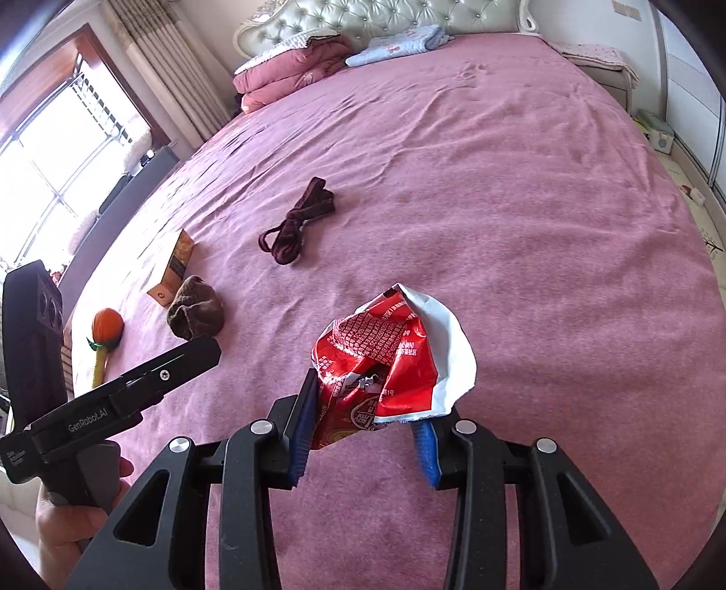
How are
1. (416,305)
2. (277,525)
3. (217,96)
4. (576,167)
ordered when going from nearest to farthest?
(416,305) < (277,525) < (576,167) < (217,96)

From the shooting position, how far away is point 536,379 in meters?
0.122

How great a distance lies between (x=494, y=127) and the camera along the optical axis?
0.263 m

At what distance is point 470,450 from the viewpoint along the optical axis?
0.218ft

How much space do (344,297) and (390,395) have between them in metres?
0.118

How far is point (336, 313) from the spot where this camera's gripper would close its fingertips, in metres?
0.075

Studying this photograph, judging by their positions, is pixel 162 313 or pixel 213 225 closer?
pixel 162 313

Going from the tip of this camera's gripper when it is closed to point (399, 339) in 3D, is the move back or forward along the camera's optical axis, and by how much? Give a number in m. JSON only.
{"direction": "back", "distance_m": 0.029}

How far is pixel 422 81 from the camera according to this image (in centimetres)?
47.5

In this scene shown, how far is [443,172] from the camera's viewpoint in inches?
9.59

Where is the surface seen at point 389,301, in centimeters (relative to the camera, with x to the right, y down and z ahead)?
(1.1, -0.2, 10.9)

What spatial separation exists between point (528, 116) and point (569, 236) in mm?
236

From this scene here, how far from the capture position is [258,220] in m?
0.332

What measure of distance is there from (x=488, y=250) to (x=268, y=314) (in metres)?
0.177

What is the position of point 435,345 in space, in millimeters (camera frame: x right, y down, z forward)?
(25, 13, 92)

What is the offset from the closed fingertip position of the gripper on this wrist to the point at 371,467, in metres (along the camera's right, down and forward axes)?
(0.004, 0.049, 0.000)

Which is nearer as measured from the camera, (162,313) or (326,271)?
(326,271)

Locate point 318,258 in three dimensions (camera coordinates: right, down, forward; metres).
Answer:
(-0.037, -0.041, 0.239)

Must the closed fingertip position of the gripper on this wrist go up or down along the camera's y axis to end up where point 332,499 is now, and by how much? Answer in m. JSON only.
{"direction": "down", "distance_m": 0.069}

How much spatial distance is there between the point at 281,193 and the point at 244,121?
4.070 ft

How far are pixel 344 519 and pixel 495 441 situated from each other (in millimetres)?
100

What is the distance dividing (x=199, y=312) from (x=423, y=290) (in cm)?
19.8

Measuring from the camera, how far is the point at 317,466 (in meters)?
0.139

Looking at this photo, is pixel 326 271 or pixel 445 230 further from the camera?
pixel 326 271

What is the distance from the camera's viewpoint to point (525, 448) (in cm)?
6.8

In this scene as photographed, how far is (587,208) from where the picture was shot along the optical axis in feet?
0.531

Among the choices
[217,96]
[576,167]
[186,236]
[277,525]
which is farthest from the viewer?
[217,96]
